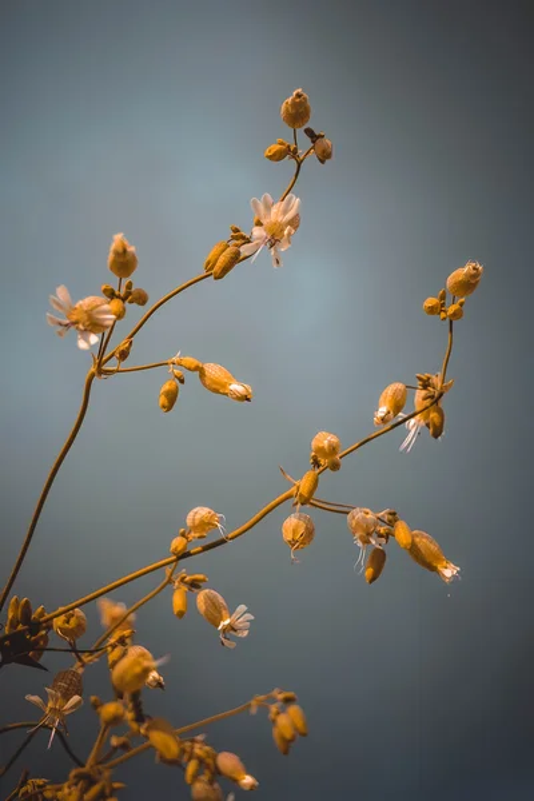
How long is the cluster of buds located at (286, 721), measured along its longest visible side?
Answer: I'd guess 1.6 centimeters.
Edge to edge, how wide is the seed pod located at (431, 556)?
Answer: 0.8 centimeters
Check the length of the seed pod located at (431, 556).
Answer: Approximately 1.9 centimeters.
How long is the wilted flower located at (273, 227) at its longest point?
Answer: About 2.4 centimeters, I think.
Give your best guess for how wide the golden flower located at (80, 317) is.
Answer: I'd say 1.9 centimeters.
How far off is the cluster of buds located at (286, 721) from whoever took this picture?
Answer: It's roughly 30.2 centimeters from the lens.
